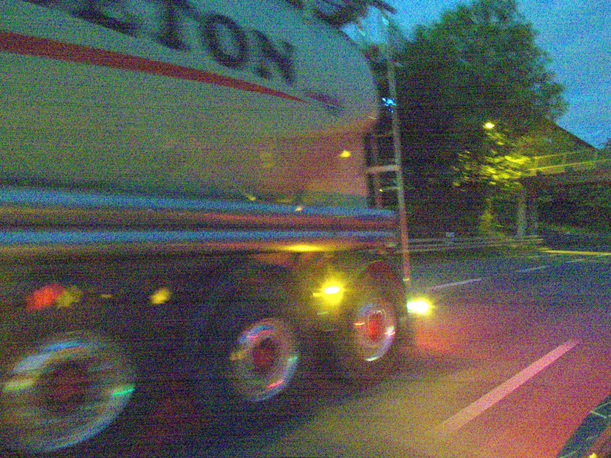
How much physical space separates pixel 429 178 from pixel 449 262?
6.91m

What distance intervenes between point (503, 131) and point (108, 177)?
2595 cm

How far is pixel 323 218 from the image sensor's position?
11.1 ft

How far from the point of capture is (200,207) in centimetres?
252

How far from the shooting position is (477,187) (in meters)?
24.5

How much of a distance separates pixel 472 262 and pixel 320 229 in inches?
606

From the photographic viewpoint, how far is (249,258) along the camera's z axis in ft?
11.1

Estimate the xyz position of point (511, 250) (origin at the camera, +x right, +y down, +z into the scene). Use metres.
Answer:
(12.16, 1.22, 22.73)

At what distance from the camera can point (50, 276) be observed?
2378 mm

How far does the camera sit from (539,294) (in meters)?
8.70

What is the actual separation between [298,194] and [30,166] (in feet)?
6.31

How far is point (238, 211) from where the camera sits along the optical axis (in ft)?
8.81

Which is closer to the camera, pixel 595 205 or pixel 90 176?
pixel 90 176

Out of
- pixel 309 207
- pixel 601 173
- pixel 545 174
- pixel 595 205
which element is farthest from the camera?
pixel 595 205

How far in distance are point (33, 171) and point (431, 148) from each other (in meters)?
19.5

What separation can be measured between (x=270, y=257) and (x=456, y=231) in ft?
73.1

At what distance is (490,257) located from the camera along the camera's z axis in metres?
19.3

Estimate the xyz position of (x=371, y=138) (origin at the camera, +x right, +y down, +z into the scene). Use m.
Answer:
(0.67, -0.89, 3.89)

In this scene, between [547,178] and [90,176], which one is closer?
[90,176]

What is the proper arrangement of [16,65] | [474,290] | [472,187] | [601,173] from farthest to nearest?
[601,173] > [472,187] > [474,290] > [16,65]

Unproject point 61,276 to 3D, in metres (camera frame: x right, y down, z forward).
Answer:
(-1.57, 0.29, 2.41)

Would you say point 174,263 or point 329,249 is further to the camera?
point 329,249

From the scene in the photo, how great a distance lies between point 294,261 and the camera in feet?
12.2
